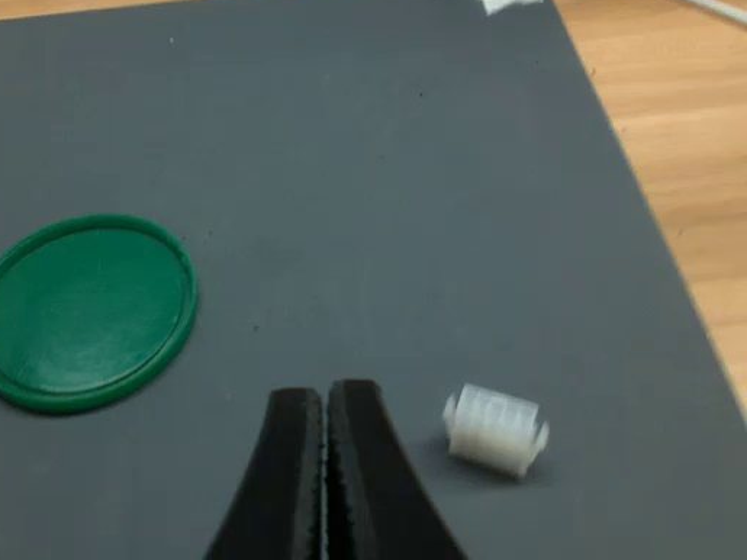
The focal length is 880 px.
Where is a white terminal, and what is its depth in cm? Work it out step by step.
Position in the image: (493, 433)
Edge pixels: (445, 413), (544, 446)
Span in the image = √((544 - 445)² + (446 - 413)²) = 104 px
Actual span ≈ 3.0 cm
Depth = focal length · actual span / span in the image = 880 · 3.0 / 104 = 25.4 cm
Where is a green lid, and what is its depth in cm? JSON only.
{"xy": [81, 314], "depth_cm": 32.5}
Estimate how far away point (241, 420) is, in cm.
29.1
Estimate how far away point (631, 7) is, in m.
0.407
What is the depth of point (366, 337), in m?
0.306
